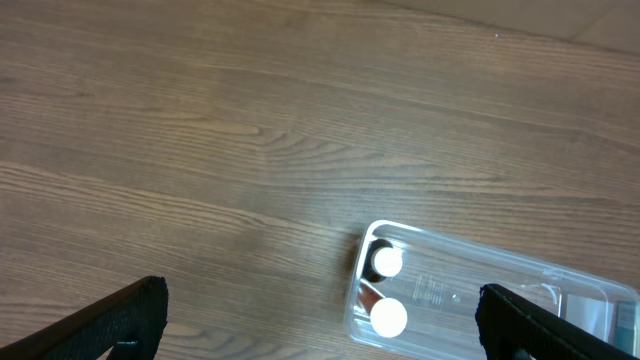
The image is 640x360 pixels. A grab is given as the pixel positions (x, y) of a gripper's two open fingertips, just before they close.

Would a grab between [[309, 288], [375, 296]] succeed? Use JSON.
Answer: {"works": false, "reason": "finger_hits_object"}

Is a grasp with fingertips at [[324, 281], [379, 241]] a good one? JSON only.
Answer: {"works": false, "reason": "slips"}

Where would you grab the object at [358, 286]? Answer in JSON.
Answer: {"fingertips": [[370, 331], [397, 245]]}

